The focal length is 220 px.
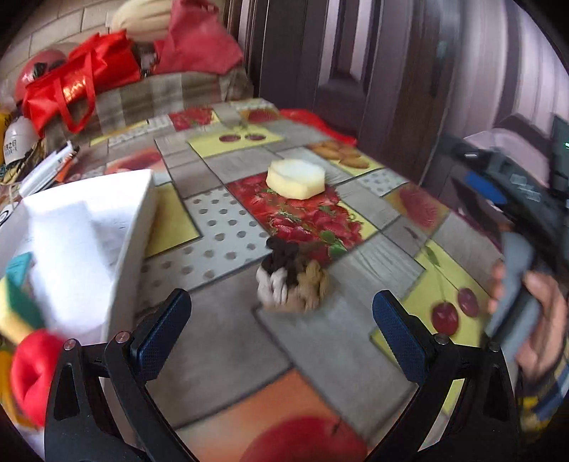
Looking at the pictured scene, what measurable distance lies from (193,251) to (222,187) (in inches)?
3.97

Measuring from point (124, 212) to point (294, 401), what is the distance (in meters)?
0.24

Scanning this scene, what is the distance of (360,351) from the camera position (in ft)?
0.42

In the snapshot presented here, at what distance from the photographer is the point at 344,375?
11.5cm

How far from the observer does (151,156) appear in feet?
1.00

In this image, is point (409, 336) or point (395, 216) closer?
point (409, 336)

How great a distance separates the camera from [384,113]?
0.52 metres

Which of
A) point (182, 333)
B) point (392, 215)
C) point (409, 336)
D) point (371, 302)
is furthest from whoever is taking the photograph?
point (392, 215)

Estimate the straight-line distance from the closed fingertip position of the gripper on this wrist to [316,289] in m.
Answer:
0.03

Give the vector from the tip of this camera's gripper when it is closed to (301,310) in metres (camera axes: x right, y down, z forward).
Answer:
(0.013, 0.015, 0.003)

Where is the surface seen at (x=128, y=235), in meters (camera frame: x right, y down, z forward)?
(-0.111, 0.002, 0.130)

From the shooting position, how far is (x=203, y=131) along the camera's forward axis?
390mm

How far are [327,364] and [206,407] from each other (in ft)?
0.27

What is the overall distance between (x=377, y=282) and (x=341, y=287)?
3.5 centimetres

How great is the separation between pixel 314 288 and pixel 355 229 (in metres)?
0.10

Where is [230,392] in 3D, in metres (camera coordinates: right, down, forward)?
(-0.030, 0.096, 0.102)

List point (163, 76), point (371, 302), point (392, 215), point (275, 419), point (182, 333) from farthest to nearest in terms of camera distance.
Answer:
point (163, 76) > point (392, 215) > point (371, 302) > point (182, 333) > point (275, 419)

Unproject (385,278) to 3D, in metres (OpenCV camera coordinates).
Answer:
(0.092, 0.041, 0.175)

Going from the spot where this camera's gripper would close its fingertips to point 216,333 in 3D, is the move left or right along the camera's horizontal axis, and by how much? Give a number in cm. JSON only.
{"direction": "left", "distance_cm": 4.3}

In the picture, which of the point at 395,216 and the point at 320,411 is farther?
the point at 395,216

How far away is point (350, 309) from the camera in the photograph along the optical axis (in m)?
0.15

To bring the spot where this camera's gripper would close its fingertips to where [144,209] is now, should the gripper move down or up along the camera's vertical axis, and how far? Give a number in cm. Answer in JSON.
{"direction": "up", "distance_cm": 5.5}

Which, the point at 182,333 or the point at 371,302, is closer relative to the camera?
the point at 182,333

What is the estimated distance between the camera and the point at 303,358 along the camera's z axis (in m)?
0.12

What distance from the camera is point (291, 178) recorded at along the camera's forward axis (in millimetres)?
231

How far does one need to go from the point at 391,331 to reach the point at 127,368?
0.10 metres

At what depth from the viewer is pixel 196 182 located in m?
0.26
